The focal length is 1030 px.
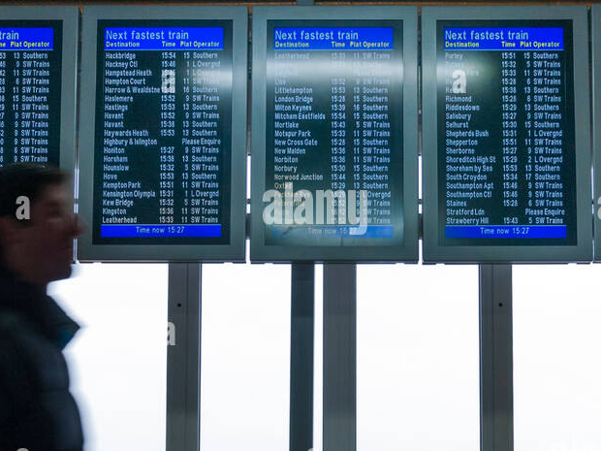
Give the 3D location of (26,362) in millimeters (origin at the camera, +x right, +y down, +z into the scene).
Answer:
(-592, 296, 2224)

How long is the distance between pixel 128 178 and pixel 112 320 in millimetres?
2006

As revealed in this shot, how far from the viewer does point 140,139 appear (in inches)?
196

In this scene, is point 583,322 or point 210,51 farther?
point 583,322

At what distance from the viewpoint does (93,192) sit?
4.92 meters

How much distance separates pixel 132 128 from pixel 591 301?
3.33m

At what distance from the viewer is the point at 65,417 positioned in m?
2.24

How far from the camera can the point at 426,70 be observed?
5.01 m

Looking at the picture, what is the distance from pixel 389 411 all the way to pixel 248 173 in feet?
7.51

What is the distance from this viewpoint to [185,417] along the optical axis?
658cm

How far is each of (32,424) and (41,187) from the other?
1.95 ft

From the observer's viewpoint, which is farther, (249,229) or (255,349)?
(255,349)

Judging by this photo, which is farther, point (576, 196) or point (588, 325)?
point (588, 325)

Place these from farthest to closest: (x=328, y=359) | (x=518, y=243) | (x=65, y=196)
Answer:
(x=328, y=359), (x=518, y=243), (x=65, y=196)

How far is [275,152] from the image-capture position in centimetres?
497

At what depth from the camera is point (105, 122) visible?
4.99 metres

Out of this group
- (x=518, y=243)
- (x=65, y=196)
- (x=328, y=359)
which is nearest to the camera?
(x=65, y=196)

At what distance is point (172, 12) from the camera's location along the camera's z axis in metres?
5.06

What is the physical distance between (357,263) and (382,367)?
194 cm

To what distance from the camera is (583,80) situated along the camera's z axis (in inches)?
196

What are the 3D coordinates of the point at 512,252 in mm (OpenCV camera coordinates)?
(996, 128, 4817)

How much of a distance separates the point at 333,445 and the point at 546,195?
2.44 meters

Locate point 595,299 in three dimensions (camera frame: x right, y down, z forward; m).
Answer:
(1.92, 0.48, 6.66)
